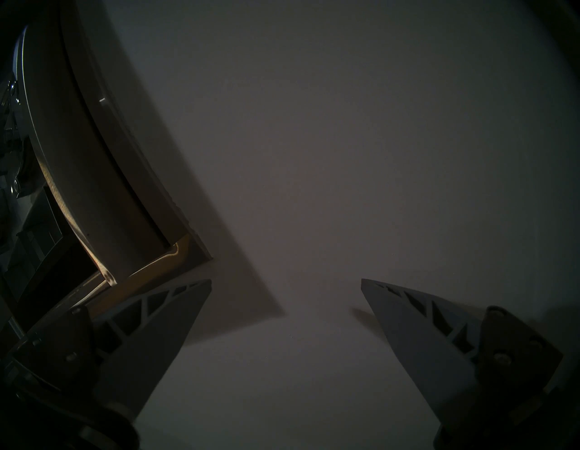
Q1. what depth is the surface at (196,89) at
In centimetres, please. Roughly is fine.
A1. 13

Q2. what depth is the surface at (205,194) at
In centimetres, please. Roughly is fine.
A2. 16

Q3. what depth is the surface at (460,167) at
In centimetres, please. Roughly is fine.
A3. 14

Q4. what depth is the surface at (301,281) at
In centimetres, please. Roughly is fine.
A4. 17

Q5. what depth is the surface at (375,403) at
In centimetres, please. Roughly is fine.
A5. 22

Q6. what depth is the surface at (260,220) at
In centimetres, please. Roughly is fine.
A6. 16

